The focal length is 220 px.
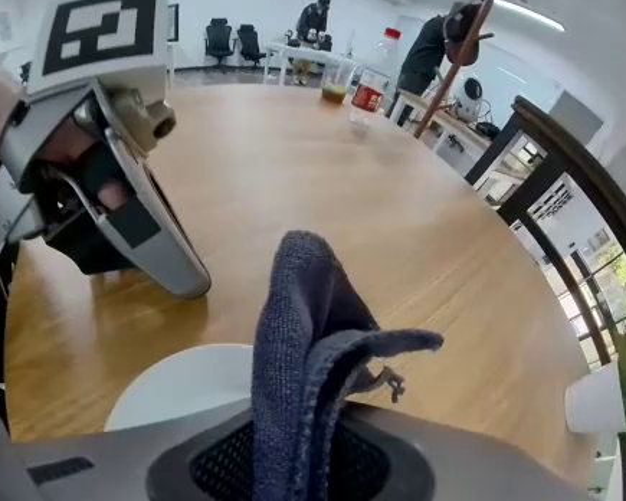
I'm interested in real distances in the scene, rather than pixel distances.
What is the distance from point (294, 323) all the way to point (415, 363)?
144mm

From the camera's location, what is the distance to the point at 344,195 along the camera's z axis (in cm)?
28.0

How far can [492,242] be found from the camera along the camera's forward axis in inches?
13.30

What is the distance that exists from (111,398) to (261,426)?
12.1 centimetres

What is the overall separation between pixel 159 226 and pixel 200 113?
0.378m

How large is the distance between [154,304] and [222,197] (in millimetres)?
131

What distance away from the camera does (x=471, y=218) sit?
1.194 feet

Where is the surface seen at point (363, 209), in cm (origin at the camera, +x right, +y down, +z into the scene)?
(6.2, -5.1, 27.1)

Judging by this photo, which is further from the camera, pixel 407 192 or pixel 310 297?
pixel 407 192

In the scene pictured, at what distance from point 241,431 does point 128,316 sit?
0.131m

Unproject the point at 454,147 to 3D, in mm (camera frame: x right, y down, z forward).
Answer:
(2382, -1813, 3366)

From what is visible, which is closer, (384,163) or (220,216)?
(220,216)

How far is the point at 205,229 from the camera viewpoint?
0.622 feet

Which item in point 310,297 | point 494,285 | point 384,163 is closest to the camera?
point 310,297

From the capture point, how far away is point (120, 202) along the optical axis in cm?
8.8

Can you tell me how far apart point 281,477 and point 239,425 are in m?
0.023

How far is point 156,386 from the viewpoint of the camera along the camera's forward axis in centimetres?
9.4

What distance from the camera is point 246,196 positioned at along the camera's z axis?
232mm

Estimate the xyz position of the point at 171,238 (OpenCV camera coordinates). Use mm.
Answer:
(-75, -9, 105)

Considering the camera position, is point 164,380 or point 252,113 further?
point 252,113

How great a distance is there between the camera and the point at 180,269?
0.114m

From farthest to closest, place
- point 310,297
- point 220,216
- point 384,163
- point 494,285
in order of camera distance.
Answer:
1. point 384,163
2. point 494,285
3. point 220,216
4. point 310,297

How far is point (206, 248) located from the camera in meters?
0.177
